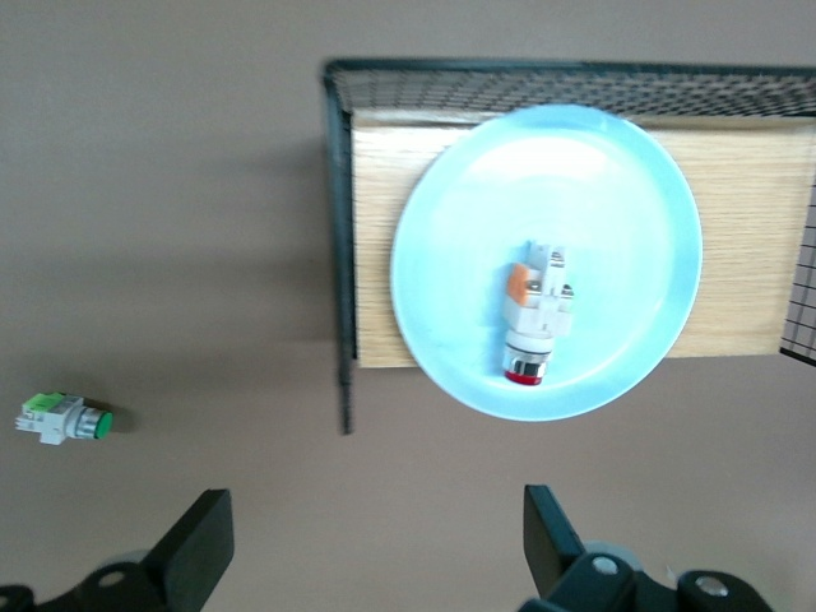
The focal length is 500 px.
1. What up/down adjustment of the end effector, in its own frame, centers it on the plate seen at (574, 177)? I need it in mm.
You'd move 129 millimetres up.
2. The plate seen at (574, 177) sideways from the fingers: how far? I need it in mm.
Roughly 105 millimetres to the right.
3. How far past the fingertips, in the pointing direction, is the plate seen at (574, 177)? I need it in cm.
About 13.5 centimetres.
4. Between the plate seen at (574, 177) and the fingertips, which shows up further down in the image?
The fingertips are further down in the image.
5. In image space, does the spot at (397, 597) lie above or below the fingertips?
The spot at (397, 597) appears below the fingertips in the picture.
